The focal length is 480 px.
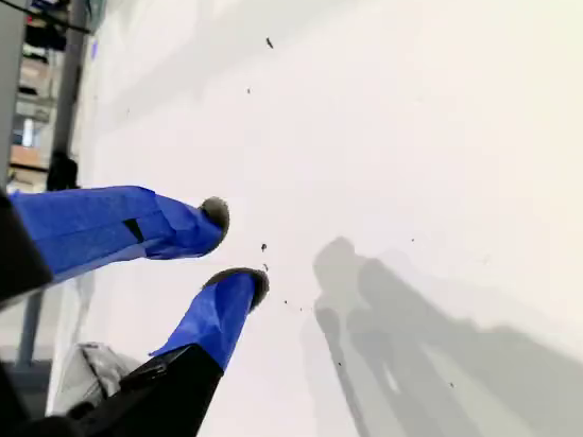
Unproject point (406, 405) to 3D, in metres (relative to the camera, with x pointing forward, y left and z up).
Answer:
(0.123, -0.029, -0.048)

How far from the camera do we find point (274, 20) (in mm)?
211

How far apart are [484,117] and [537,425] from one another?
6.9cm

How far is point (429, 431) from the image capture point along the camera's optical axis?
11.6 centimetres

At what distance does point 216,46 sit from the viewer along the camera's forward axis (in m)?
0.263

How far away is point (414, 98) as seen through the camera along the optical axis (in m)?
0.137

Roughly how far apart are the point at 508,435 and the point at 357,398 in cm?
4.4

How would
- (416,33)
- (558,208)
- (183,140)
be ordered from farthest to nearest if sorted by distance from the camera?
1. (183,140)
2. (416,33)
3. (558,208)

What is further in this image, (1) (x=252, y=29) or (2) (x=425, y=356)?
(1) (x=252, y=29)

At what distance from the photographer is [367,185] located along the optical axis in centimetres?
14.7

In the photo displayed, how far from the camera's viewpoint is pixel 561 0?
10.5 cm

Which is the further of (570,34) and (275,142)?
(275,142)

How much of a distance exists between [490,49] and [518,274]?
2.15 inches

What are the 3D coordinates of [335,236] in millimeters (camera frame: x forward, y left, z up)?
(155, -14, -6)

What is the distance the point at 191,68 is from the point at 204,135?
5.7 cm

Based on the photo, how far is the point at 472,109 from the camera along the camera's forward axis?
4.75 inches

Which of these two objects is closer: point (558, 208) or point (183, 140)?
point (558, 208)

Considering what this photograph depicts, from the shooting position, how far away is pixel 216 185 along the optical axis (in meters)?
0.235

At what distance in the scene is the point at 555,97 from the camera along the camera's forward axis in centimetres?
10.3

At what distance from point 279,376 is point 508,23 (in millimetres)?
126

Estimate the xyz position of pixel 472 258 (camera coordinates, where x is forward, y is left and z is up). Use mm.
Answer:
(115, -43, -9)

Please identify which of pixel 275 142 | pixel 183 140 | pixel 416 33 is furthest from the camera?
pixel 183 140

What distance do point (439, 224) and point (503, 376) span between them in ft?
0.127
